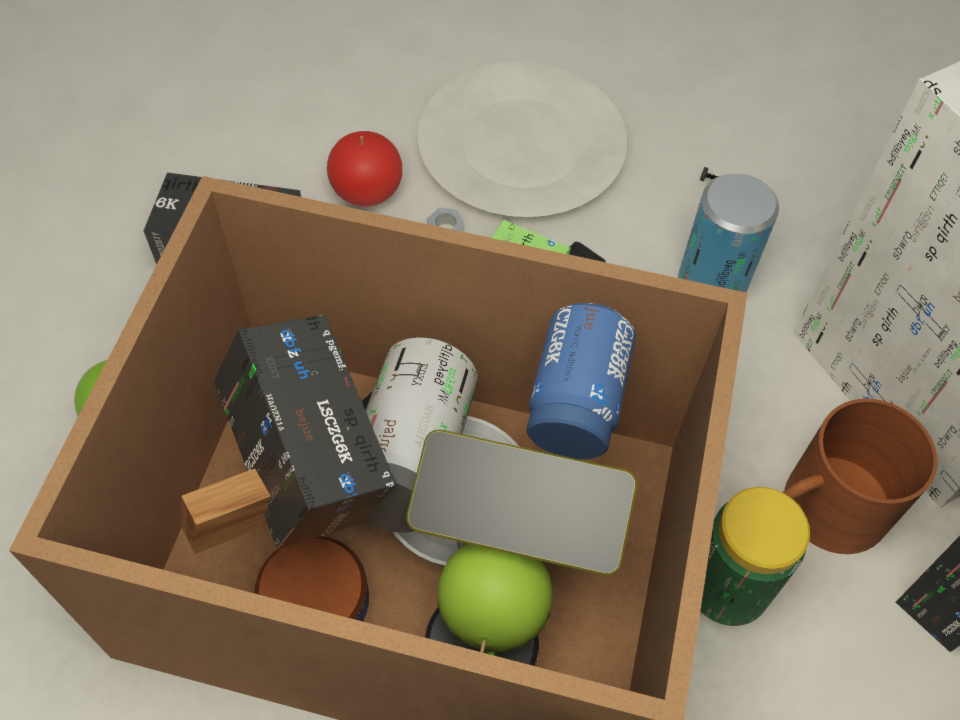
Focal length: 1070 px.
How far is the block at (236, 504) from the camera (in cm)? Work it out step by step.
Physical span ~ 6.1 cm
Edges: (181, 527), (268, 492)
Span in the image = sqrt((268 - 181)**2 + (527 - 492)**2) = 94 px
Depth = focal length * physical span / span in the image = 1070 * 6.1 / 94 = 69.4 cm
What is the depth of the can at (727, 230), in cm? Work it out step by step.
Physical span ~ 6.4 cm
Edges: (694, 220), (766, 242)
Span in the image = sqrt((766 - 694)**2 + (242 - 220)**2) = 75 px
Depth = focal length * physical span / span in the image = 1070 * 6.4 / 75 = 91.3 cm
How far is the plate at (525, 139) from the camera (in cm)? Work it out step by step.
Physical span ~ 21.2 cm
Edges: (418, 139), (626, 139)
Span in the image = 626 - 418 = 208 px
Depth = focal length * physical span / span in the image = 1070 * 21.2 / 208 = 109.1 cm
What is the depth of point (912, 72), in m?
1.17
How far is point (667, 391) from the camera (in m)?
0.84
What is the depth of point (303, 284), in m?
0.85
